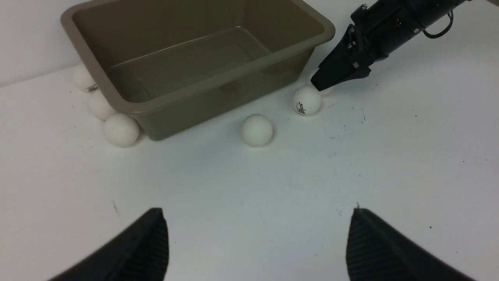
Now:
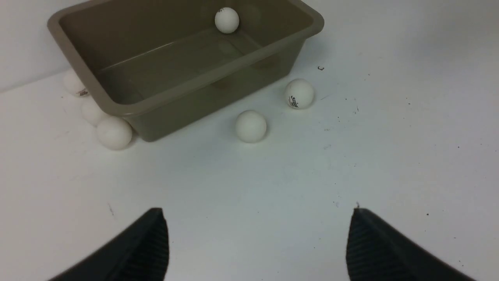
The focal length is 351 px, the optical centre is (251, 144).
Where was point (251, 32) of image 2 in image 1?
[261, 37]
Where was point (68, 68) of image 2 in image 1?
[79, 63]
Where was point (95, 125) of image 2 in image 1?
[103, 121]
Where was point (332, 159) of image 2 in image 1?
[337, 167]
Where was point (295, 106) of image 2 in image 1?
[302, 112]
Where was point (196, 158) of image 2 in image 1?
[201, 159]
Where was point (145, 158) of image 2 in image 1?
[150, 157]
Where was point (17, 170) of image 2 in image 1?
[23, 162]
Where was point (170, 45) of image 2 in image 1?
[181, 45]
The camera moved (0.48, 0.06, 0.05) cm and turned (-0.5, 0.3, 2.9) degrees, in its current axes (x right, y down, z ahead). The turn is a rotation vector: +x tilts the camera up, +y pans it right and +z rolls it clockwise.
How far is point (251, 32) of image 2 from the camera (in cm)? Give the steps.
Same point in image 1: (261, 37)
Lens distortion: small
With the camera's turn undone = (261, 37) rotated by (0.5, -0.3, -2.9) degrees = (254, 33)
Shift in x = 254 - 251 = 3 px, too small to triangulate
Depth by eye ≈ 58.3 cm
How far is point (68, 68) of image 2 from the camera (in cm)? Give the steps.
Same point in image 1: (79, 63)
Lens distortion: small
With the camera's turn undone = (79, 63) rotated by (0.5, -0.3, -2.9) degrees = (72, 68)
Shift in x = 72 - 68 = 4 px, too small to triangulate
Depth by eye ≈ 52.6 cm
